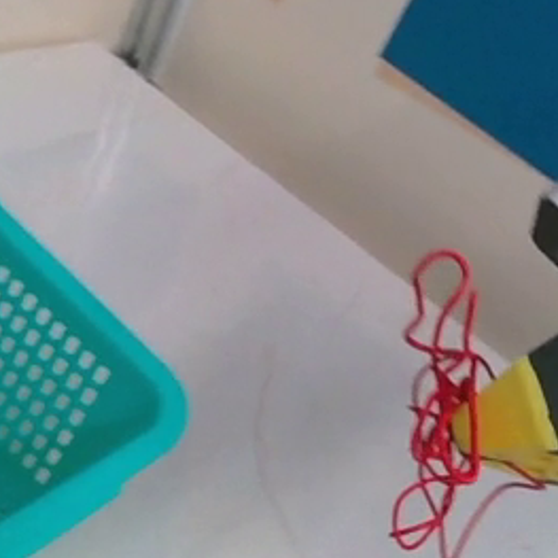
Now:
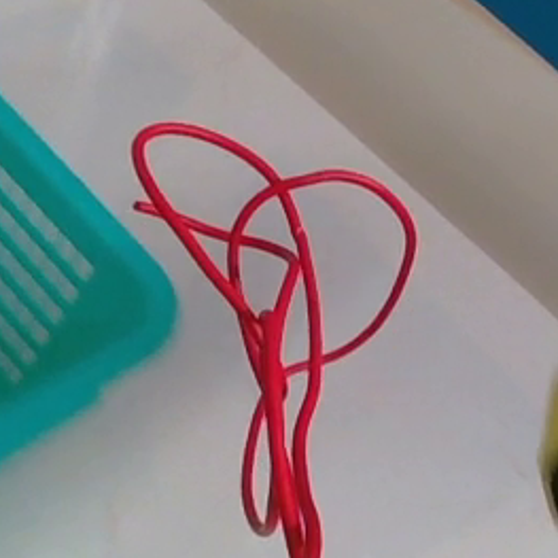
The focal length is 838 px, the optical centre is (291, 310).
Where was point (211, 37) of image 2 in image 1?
[210, 157]
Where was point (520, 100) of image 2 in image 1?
[500, 197]
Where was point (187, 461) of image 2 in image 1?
[204, 550]
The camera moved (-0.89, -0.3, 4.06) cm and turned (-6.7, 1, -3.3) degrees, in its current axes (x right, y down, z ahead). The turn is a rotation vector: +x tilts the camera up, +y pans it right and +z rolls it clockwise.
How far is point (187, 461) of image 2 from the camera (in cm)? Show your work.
Same point in image 1: (204, 550)
Lens distortion: small
Corrected for the turn = (204, 550) rotated by (6.7, -1, 3.3) degrees = (181, 442)
Disparity in y = 442 - 461 = -19 px
Pixels from centre = 442 - 310 = 132 px
Depth = (focal length × move down - pixels from centre × move ahead) / disparity = (838 × (-0.3) - 132 × 4.06) / (-19) = (-251.4 - 535.92) / (-19) = -787.32 / (-19) = 41.4 cm
